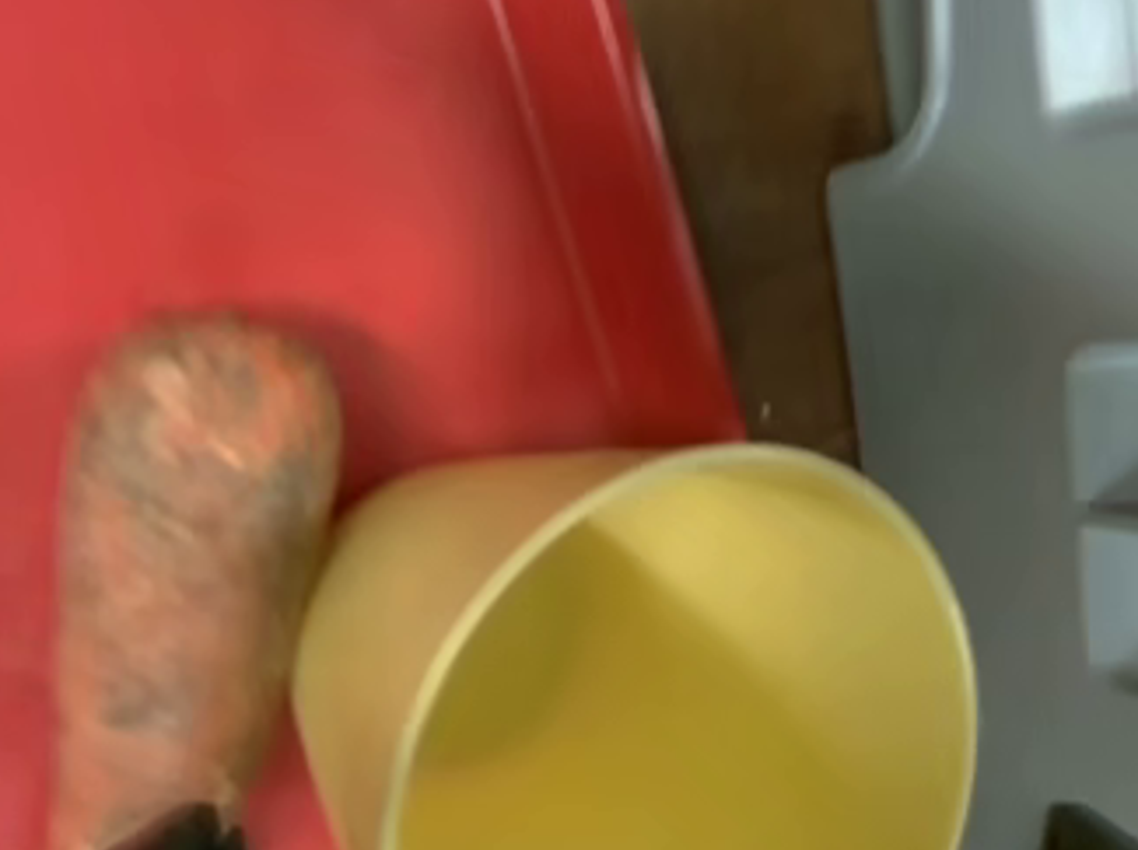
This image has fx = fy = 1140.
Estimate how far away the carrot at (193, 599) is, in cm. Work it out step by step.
True size ≈ 3.1 cm
Edge pixels: (61, 595), (302, 604)
Apparent size = √((302 − 61)² + (604 − 595)²) = 241 px
Depth = focal length × true size / apparent size = 1140 × 3.1 / 241 = 14.7 cm
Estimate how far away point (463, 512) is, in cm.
13.2
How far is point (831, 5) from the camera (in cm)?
22.1
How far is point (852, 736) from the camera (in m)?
0.153
